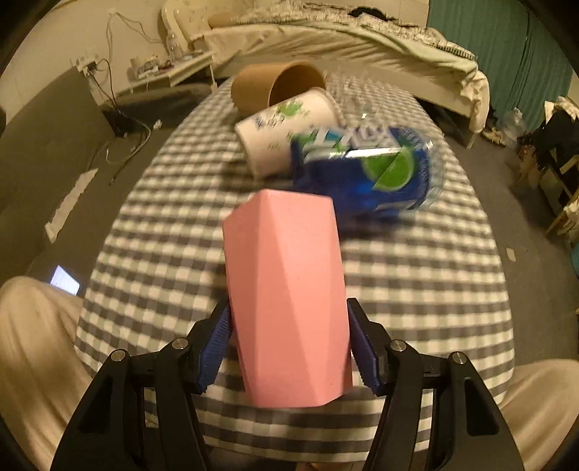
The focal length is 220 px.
### Check whether the width of the pink hexagonal cup at pixel (286, 287) is under 100 mm. Return a boolean.
True

### Is the brown paper cup at pixel (262, 85) nearer to the camera than the pink hexagonal cup at pixel (286, 287), or the other way round?
pink hexagonal cup

